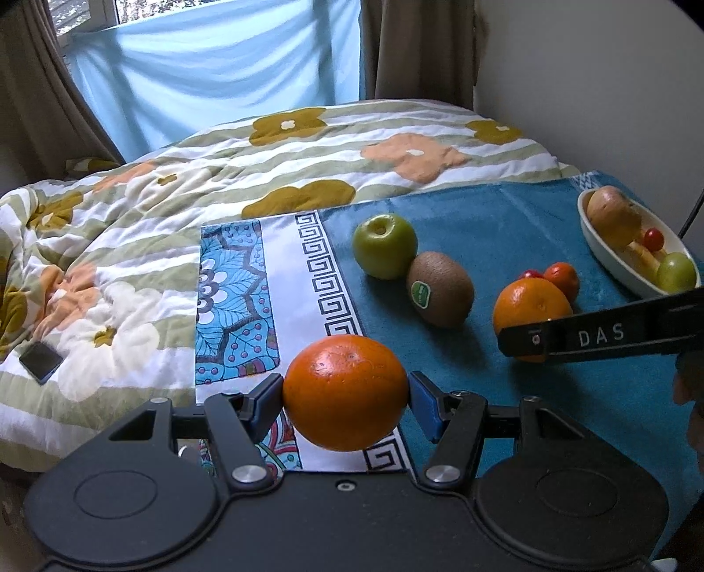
Input: Is distance camera to the floral striped quilt located at (308, 145) smaller than 1.7 meters?
Output: Yep.
Input: Along the viewing direction, how far away is the spot at (370, 424)? Round it. Reply in plain English.
Output: 0.13 meters from the camera.
Input: What depth does the camera see the white oval dish located at (616, 264) at? Round it. Reply in plain English.
Output: The white oval dish located at (616, 264) sits about 0.24 meters away.
Input: i need the depth for the spot at (545, 527)
Round it. Reply in plain English.
Output: It's roughly 0.04 meters from the lens.
Input: Could you estimate how far the spot at (501, 192) is from the camera? Round it. Reply in plain English.
Output: About 0.37 meters.
Input: What is the depth value of the spot at (526, 96)? Round it. Reply in plain English.
Output: Depth: 0.98 meters.
Input: Between the white oval dish located at (616, 264) and the floral striped quilt located at (308, 145), what's the distance? Round it. Reply in plain English.
Output: Estimated: 0.87 meters.
Input: Between the spot at (501, 192) and the spot at (278, 114), what's the distance? Round it. Reply in plain English.
Output: I get 1.01 meters.
